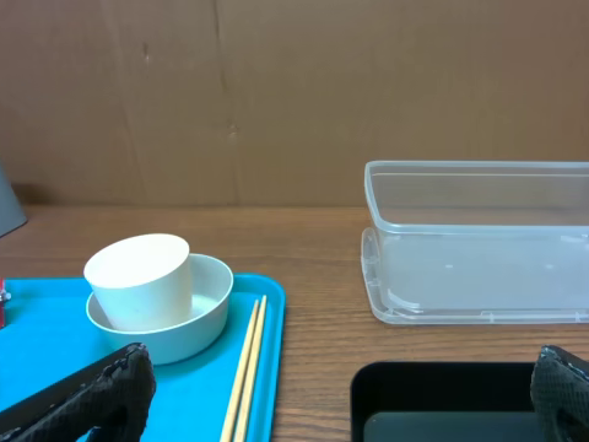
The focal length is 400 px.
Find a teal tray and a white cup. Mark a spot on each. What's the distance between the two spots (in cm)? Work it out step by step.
Teal tray: at (21, 357), depth ≈ 33.9 cm
White cup: at (136, 271), depth ≈ 31.3 cm
Gap in the image plane ≈ 13.8 cm
Depth gap = 33.9 - 31.3 = 2.6 cm
Distance = √(gap in the image plane² + depth gap²) = √(13.8² + 2.6²) = 14.0 cm
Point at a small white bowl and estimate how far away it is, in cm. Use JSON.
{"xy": [174, 343], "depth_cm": 32.0}
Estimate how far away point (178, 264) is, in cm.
31.5
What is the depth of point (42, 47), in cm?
53.5
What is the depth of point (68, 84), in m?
0.557
